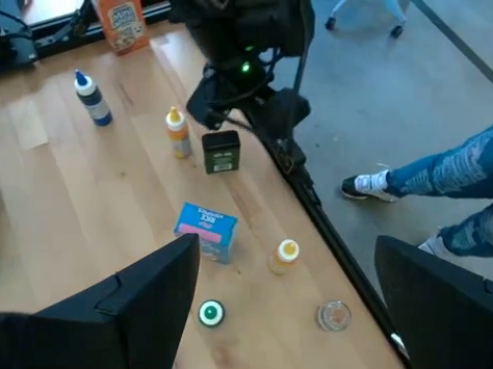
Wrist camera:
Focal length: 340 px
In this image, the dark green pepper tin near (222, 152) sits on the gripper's left.
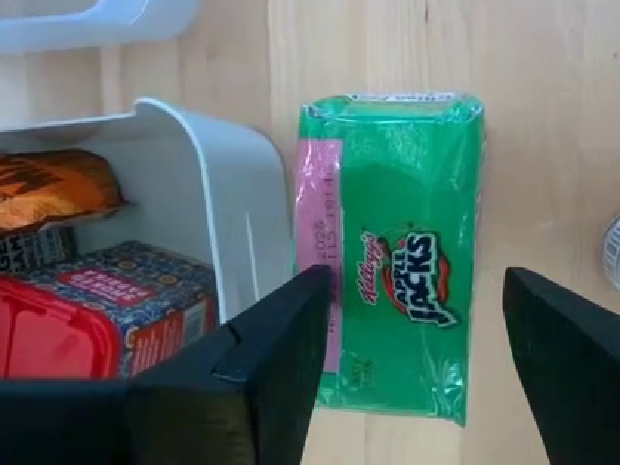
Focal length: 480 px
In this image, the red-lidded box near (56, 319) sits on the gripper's left.
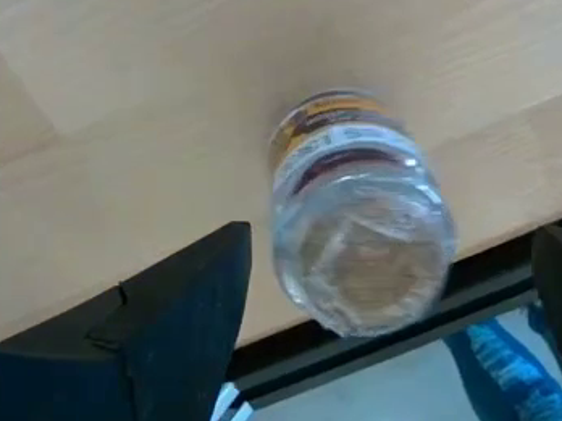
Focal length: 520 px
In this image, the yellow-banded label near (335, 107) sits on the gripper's left.
